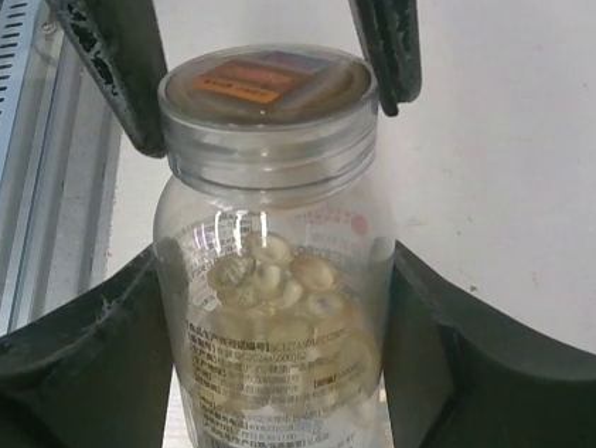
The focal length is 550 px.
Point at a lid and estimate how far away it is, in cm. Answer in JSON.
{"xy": [278, 119], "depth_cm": 8.6}
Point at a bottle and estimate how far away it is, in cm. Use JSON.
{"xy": [275, 243], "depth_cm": 9.7}
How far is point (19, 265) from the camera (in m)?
0.372
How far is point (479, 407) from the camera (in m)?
0.071
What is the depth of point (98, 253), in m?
0.369
